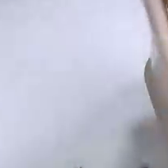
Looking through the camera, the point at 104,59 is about 281 mm away.
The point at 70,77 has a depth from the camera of 279 mm.
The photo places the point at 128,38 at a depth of 290 mm.
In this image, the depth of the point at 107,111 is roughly 249 mm.
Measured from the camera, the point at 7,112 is 274 mm away.
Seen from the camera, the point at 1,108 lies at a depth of 279 mm.
